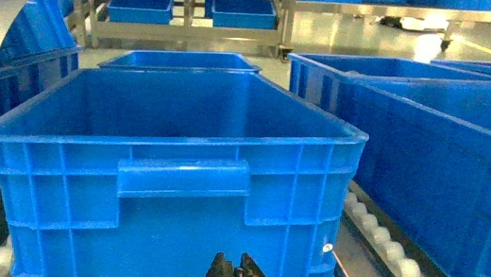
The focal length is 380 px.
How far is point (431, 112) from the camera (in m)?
0.441
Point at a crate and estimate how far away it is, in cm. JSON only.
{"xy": [172, 171], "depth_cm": 29.1}
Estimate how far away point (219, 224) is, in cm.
33.0
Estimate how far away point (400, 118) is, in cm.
50.8
